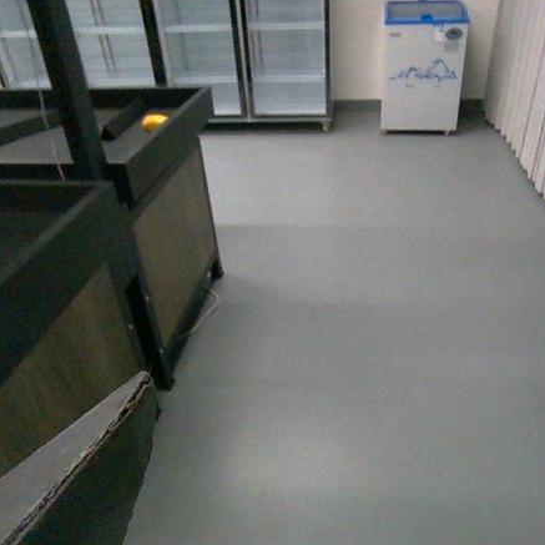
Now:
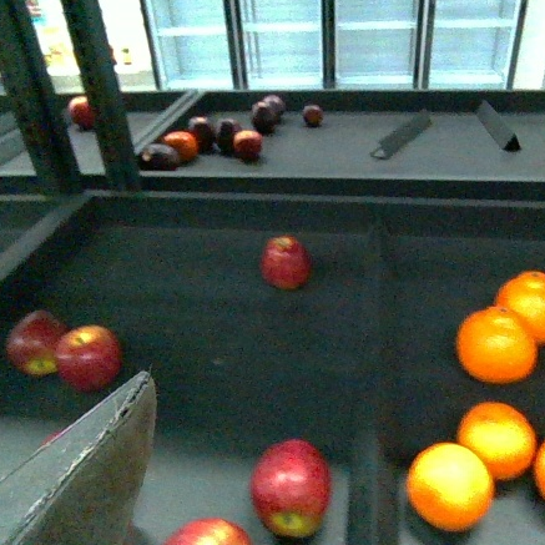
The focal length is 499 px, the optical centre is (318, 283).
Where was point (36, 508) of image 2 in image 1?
on the gripper
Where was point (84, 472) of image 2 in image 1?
on the gripper
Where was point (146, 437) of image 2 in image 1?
on the gripper
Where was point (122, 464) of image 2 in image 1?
on the gripper
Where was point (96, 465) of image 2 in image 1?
on the gripper
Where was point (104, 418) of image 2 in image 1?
on the gripper
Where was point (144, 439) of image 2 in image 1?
on the gripper
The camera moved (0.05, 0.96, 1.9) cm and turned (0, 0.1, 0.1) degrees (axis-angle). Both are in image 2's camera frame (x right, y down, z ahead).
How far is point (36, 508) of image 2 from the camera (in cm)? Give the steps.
Match in image 1: it moves with the camera, so can't triangulate
Estimated depth ≈ 6.4 cm
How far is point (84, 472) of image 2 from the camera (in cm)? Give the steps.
Match in image 1: it moves with the camera, so can't triangulate
Estimated depth ≈ 7.3 cm
